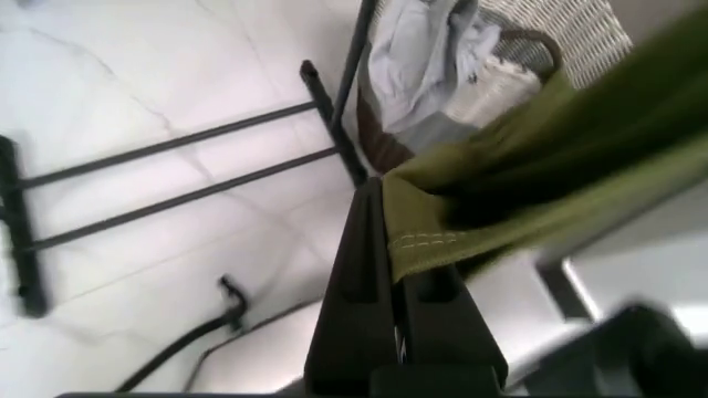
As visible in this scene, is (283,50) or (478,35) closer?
(478,35)

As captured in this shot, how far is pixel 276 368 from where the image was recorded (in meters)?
0.517

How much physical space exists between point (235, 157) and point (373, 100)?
365mm

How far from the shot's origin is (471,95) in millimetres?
561

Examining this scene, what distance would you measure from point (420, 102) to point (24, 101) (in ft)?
2.971

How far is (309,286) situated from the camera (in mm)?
804

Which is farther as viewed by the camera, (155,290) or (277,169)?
(277,169)

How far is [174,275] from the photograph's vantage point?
75.4 centimetres

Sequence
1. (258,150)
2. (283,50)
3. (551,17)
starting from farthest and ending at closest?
(283,50) > (258,150) > (551,17)

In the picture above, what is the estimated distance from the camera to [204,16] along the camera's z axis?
98.1 cm

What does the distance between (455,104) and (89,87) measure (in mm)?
857

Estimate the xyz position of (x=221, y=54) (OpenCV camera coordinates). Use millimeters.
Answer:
(-355, -392, 954)

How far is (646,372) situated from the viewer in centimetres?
38.2

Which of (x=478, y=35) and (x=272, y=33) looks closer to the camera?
(x=478, y=35)

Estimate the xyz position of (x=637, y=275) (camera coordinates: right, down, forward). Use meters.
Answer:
(0.683, 0.183, 0.852)

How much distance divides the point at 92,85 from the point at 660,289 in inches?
55.83

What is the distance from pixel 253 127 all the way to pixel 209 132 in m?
0.106

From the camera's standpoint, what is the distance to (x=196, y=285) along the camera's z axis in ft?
2.483

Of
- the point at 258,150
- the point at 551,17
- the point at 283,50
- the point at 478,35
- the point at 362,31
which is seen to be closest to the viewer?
the point at 478,35

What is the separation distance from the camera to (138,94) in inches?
34.28

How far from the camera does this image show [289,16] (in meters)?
1.042

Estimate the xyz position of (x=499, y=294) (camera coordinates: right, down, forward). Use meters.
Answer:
(0.368, 0.240, 0.899)

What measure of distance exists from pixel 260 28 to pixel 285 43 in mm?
86
